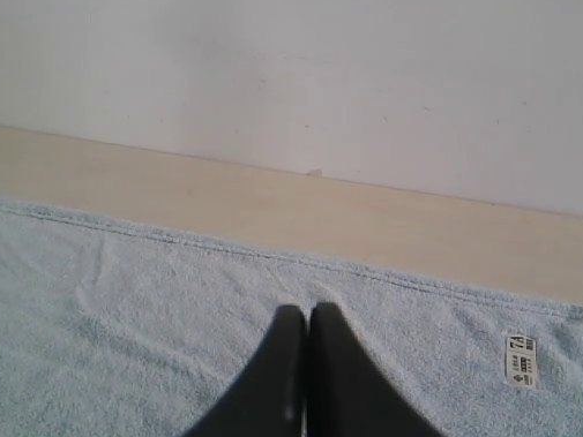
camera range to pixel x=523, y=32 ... 0.535 meters
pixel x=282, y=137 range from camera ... 0.679 meters
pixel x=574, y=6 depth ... 0.510 meters
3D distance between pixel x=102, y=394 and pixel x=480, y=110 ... 0.442 meters
